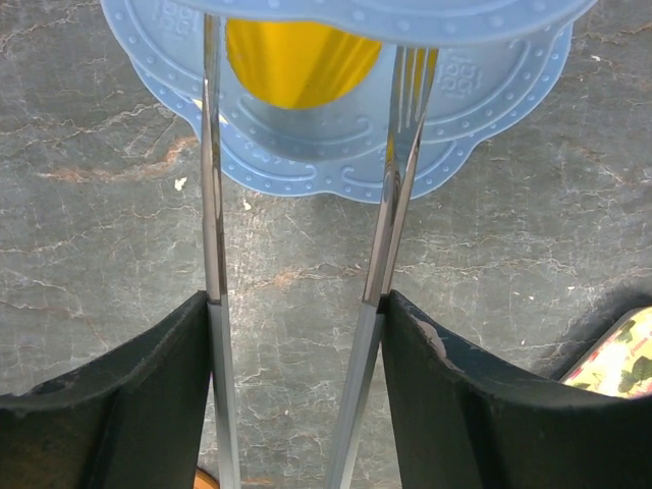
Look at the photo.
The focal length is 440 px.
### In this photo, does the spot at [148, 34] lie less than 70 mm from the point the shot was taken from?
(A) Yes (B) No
(B)

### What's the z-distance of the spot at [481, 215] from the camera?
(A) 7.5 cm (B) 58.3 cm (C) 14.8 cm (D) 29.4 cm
(D)

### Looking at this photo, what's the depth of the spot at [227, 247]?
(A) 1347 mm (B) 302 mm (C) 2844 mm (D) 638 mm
(B)

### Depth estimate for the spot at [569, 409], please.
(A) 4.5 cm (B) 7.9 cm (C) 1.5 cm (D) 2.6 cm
(A)

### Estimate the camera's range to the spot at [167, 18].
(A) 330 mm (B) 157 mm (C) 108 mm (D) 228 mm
(B)

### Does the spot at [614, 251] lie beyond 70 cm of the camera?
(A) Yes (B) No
(B)

